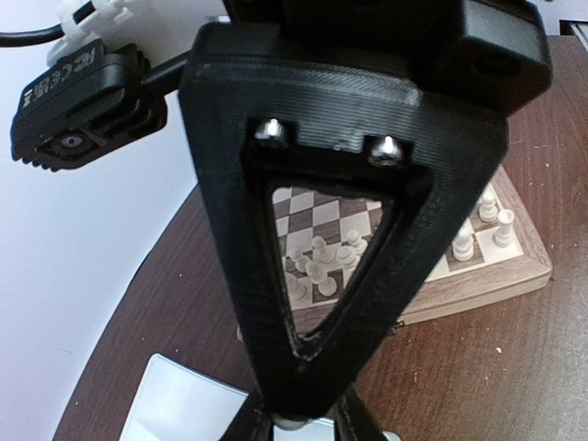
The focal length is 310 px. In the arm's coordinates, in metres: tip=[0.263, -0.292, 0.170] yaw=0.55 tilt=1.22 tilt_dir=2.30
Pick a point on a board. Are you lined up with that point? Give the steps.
Board: pixel (499, 273)
Going straight down, the gripper lands at: (398, 426)
Error right in the image ≈ 0.103 m
Error up in the image ≈ 0.091 m
Image right, in the arm's axes = (cos(yaw), sin(yaw)) = (cos(0.55), sin(0.55)) = (0.853, 0.523)
Image up, in the arm's axes = (-sin(yaw), cos(yaw)) = (-0.523, 0.853)
Move = error right × image right + error up × image up = 0.103 × (0.853, 0.523) + 0.091 × (-0.523, 0.853) = (0.040, 0.131) m
Goal = tip + move = (0.263, -0.292) + (0.040, 0.131) = (0.303, -0.161) m
Length of the move = √(0.040² + 0.131²) = 0.137 m
Lined up (within 0.02 m)? 0.137 ≥ 0.02, so no
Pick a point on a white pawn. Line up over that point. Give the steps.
White pawn: pixel (505, 234)
Going straight down, the gripper lands at: (398, 426)
Error right in the image ≈ 0.118 m
Error up in the image ≈ 0.115 m
Image right, in the arm's axes = (cos(yaw), sin(yaw)) = (cos(0.55), sin(0.55)) = (0.853, 0.523)
Image up, in the arm's axes = (-sin(yaw), cos(yaw)) = (-0.523, 0.853)
Move = error right × image right + error up × image up = 0.118 × (0.853, 0.523) + 0.115 × (-0.523, 0.853) = (0.041, 0.160) m
Goal = tip + move = (0.263, -0.292) + (0.041, 0.160) = (0.304, -0.132) m
Length of the move = √(0.041² + 0.160²) = 0.165 m
Lined up before moving (within 0.02 m)? 0.165 ≥ 0.02, so no
